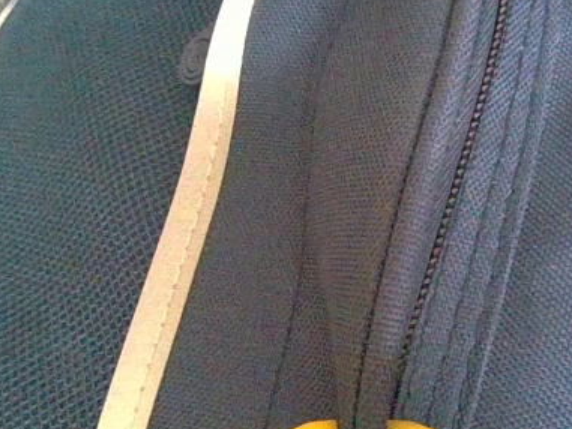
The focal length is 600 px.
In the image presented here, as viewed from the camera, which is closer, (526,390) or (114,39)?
(526,390)

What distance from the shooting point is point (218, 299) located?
4.62 inches

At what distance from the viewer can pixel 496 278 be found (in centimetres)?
9.1

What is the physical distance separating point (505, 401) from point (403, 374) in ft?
0.07

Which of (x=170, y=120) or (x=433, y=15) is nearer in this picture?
(x=433, y=15)

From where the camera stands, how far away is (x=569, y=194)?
4.03 inches

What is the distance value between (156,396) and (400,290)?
56mm

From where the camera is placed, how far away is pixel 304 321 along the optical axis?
0.362ft

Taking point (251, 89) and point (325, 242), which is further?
point (251, 89)

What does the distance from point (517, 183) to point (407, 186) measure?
0.068 ft

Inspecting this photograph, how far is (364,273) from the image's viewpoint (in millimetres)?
91

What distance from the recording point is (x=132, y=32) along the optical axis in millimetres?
149

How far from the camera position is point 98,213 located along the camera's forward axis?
13.3 cm

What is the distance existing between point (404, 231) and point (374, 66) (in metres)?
0.03

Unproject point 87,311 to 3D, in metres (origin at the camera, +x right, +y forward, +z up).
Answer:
(-0.040, 0.126, -0.020)

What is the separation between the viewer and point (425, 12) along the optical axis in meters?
0.10

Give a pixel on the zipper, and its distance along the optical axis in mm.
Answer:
[455, 191], 90 mm

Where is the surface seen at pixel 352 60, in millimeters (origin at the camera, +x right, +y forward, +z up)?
(12, 111, 28)
